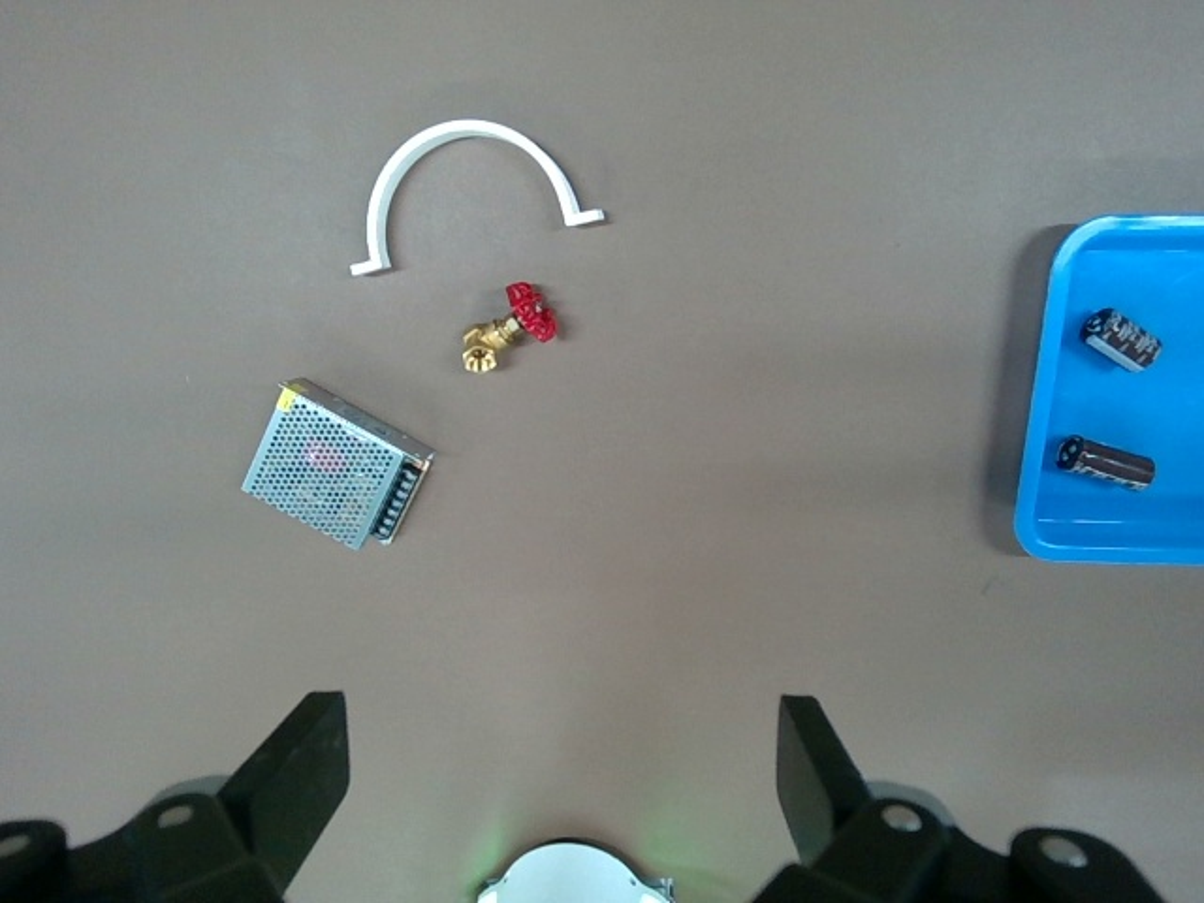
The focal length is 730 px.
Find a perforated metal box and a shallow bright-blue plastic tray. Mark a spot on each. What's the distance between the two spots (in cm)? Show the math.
Perforated metal box: pixel (335, 469), depth ~ 59.6 cm
Shallow bright-blue plastic tray: pixel (1135, 264), depth ~ 54.5 cm
Gap in the image plane ~ 64.0 cm
Depth gap = 59.6 - 54.5 = 5.1 cm
Distance = sqrt(gap in the image plane**2 + depth gap**2) = sqrt(64.0**2 + 5.1**2) = 64.2 cm
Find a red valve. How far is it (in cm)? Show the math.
Location: (537, 318)
Edges: (514, 284), (550, 339)
Size in the image = sqrt((550 - 514)**2 + (339 - 284)**2) = 66 px
Actual size ~ 4.9 cm
Distance = focal length * actual size / size in the image = 730 * 4.9 / 66 = 54.2 cm
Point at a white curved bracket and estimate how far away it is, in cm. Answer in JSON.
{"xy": [437, 136], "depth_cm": 54.1}
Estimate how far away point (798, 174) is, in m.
0.548
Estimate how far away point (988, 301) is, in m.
0.564
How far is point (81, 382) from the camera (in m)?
0.625
